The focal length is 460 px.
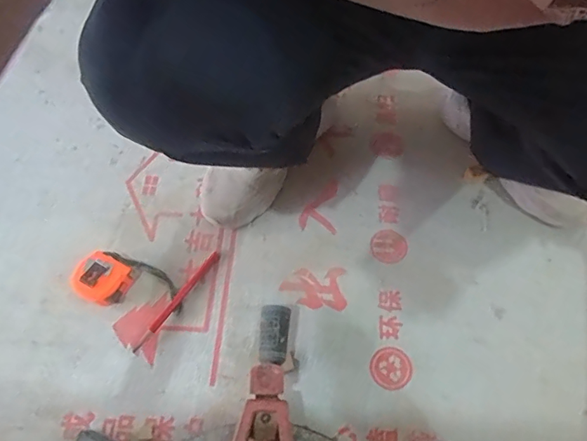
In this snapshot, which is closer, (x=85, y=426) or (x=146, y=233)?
(x=85, y=426)

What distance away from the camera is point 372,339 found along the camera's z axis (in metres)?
0.61

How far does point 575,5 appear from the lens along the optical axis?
269 millimetres

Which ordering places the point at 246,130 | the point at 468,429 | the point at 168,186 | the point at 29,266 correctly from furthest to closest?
1. the point at 168,186
2. the point at 29,266
3. the point at 468,429
4. the point at 246,130

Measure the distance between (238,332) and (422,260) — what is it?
0.901ft

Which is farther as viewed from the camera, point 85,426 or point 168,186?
point 168,186

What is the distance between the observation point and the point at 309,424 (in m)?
0.56

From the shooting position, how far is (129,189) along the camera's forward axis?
707mm

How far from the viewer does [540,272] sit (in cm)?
63.3

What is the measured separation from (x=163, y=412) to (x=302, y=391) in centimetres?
17.0

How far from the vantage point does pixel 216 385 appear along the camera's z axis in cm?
58.4

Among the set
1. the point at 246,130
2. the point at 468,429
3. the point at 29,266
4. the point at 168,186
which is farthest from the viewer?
the point at 168,186

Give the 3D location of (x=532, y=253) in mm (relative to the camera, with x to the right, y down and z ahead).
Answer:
(342, 47, 645)

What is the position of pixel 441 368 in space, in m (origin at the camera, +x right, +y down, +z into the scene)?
(0.192, 0.191, 0.590)

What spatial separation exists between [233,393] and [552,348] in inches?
16.47

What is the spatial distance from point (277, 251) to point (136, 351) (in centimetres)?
22.4

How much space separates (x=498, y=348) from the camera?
0.59m

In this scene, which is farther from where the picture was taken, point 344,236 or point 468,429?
point 344,236

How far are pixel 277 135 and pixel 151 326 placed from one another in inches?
14.02

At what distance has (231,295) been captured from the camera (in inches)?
25.07

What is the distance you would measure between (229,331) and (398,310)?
0.747 ft

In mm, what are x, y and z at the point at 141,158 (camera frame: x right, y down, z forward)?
(-235, -96, 736)

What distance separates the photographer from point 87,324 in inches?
24.62
